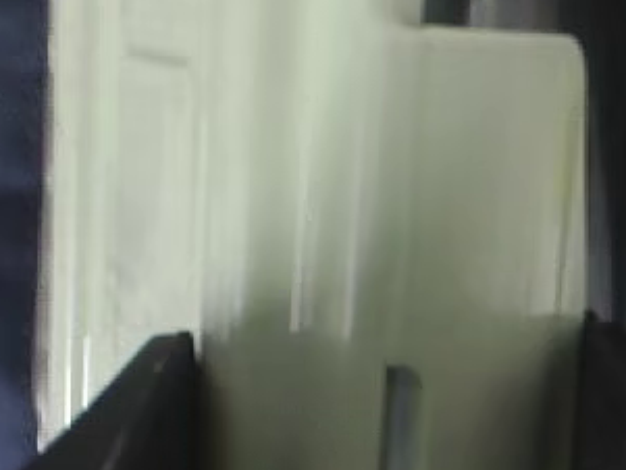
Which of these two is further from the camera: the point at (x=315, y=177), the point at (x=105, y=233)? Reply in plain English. The point at (x=105, y=233) sits farther back.
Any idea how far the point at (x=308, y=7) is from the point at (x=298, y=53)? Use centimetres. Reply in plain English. Close to 0.5 cm.
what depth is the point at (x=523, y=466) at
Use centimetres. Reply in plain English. About 10.3 cm.
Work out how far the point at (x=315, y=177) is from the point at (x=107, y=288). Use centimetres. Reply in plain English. Close to 5.6 cm.
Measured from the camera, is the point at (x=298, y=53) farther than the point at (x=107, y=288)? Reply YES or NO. NO
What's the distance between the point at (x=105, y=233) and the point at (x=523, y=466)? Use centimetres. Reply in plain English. About 6.9 cm, straight-line.
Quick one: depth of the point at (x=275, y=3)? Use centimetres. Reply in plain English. The point at (x=275, y=3) sits about 10.1 cm away.
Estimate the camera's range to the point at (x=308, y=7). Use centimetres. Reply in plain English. 9.9 cm or so.
